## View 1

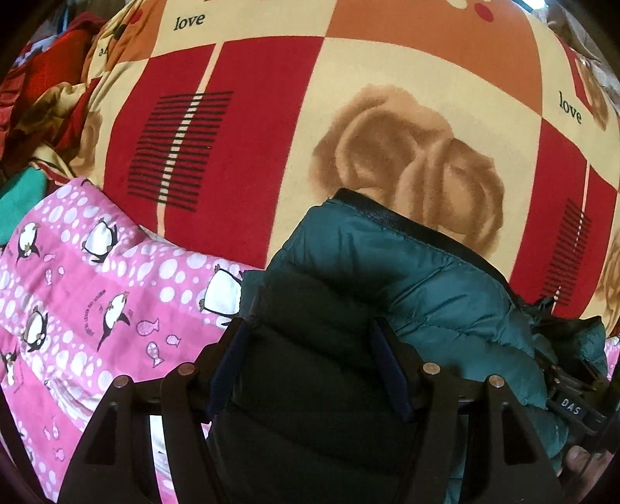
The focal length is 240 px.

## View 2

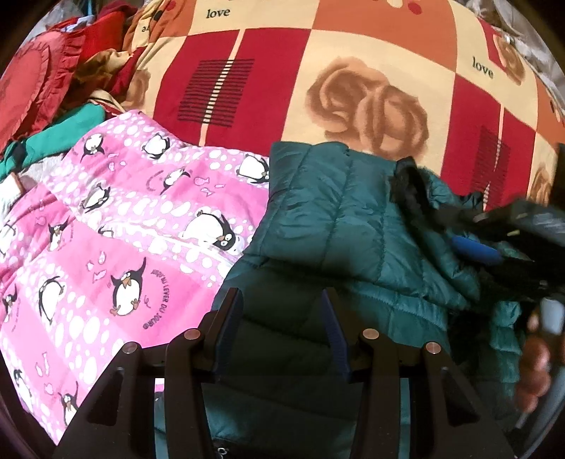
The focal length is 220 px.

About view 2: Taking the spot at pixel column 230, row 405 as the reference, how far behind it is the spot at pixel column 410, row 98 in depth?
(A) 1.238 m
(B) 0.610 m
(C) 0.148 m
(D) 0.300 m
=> (C)
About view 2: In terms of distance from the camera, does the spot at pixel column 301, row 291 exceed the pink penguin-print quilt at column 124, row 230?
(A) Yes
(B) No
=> (B)
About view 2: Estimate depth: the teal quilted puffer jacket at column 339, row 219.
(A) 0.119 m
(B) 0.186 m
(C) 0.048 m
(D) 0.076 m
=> (B)
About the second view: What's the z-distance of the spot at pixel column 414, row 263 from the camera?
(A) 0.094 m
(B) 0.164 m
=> (B)
